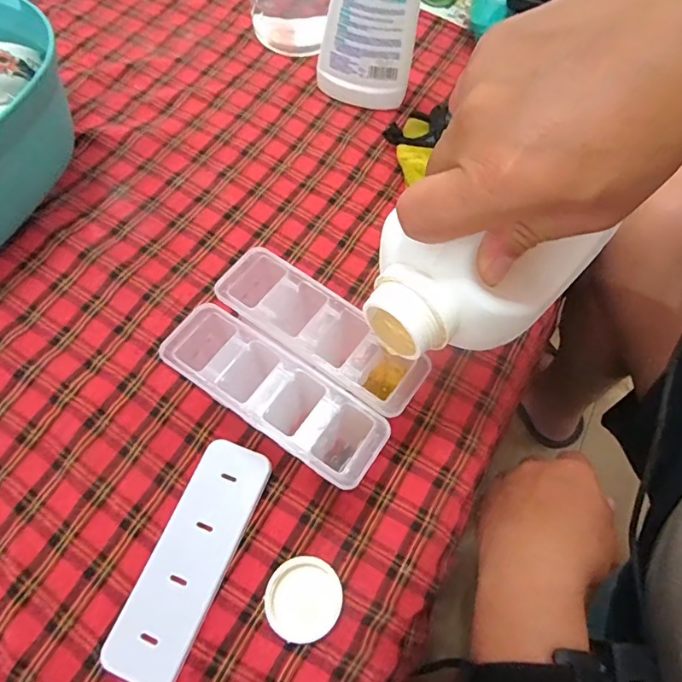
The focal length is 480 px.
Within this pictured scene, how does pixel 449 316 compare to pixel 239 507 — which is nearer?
pixel 449 316

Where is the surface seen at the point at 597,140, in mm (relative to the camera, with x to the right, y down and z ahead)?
(94, -73, 172)

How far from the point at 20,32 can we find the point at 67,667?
0.48 meters

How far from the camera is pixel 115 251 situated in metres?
0.42

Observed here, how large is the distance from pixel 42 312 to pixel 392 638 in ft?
1.16

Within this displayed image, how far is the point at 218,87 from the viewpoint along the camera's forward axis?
0.51 m

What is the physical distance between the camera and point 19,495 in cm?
34.0

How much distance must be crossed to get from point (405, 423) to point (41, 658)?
0.886ft

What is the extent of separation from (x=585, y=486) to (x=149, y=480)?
1.016 feet

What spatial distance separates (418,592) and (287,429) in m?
0.15

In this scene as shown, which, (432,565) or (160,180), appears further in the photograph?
(160,180)

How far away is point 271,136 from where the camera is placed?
479mm

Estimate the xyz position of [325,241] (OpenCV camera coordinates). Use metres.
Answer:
(-0.013, -0.087, 0.428)

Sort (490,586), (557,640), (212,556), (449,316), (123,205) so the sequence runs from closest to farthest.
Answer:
(449,316), (557,640), (490,586), (212,556), (123,205)

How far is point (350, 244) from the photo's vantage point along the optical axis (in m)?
0.43

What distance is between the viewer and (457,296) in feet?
0.75

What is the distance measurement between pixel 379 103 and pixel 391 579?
1.427 ft

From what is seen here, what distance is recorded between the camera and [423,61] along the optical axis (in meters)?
0.53

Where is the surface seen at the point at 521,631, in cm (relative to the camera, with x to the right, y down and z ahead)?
(10.1, 16.2, 26.6)

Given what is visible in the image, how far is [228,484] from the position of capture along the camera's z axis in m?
0.34

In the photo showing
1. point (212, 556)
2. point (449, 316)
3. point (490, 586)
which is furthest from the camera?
point (212, 556)

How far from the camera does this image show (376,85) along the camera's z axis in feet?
1.55
